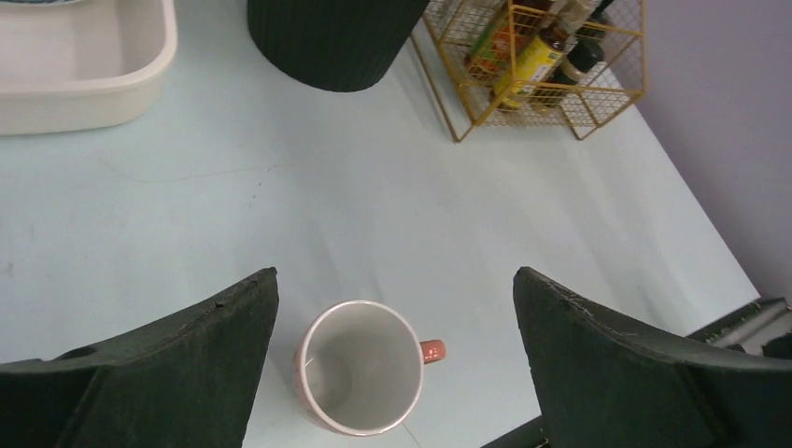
Is the mug at (361, 357) on the gripper's right or left side? Answer in JSON. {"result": "left"}
Still short of the mug at (361, 357) after the jaws advance 0.7 in straight ahead? Answer in JSON. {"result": true}
